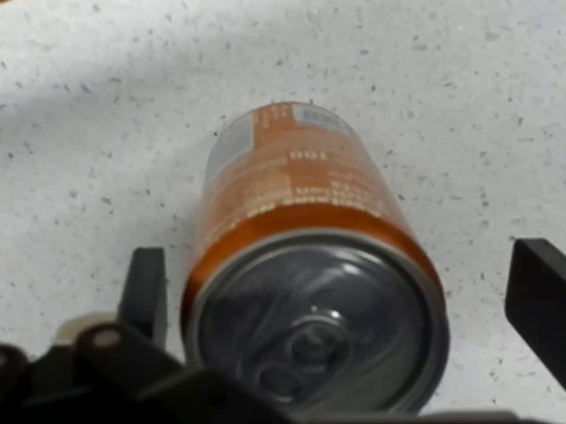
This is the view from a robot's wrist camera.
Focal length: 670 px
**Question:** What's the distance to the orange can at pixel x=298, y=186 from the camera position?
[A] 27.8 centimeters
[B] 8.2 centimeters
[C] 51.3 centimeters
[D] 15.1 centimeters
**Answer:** D

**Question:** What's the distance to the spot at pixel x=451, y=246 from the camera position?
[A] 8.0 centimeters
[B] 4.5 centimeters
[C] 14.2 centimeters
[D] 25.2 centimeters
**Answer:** D

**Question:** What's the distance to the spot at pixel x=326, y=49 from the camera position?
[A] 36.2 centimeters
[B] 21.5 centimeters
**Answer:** B

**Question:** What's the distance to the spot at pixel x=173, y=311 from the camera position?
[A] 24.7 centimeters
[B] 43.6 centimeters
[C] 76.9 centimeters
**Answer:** A

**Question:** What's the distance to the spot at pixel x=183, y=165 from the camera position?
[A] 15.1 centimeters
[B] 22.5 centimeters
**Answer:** B

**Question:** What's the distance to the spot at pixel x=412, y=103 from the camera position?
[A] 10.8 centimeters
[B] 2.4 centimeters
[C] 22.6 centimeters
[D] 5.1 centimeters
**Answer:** C

